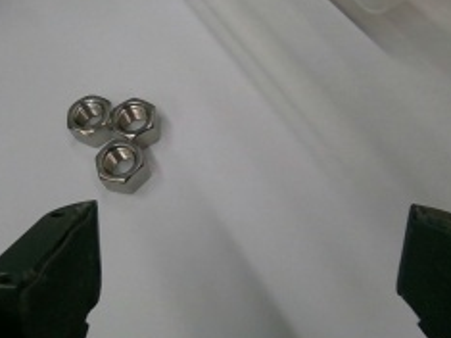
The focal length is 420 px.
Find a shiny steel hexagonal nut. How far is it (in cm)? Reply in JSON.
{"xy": [133, 120], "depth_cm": 20.1}
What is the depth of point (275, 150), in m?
0.189
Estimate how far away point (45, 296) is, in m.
0.070
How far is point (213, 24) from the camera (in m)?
0.223
